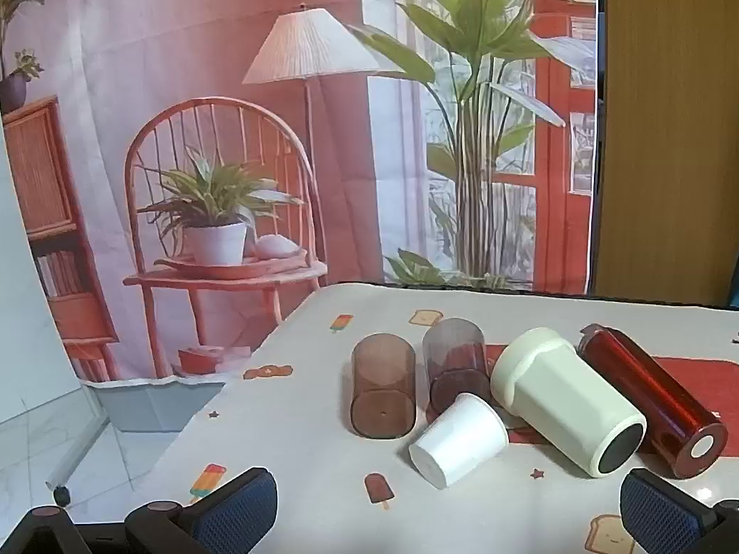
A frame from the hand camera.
Query: The arm must reach the red metallic cup located at x=684, y=431, starting from the white cup located at x=469, y=431; which direction across the image is that, left or right? Return JSON.
Result: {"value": "right"}
Query: Sweeping your eyes across this photo in one direction, from which side, left or right, should you start so that the white cup located at x=469, y=431 is seen before the red metallic cup located at x=684, y=431? Return JSON.
Result: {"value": "left"}
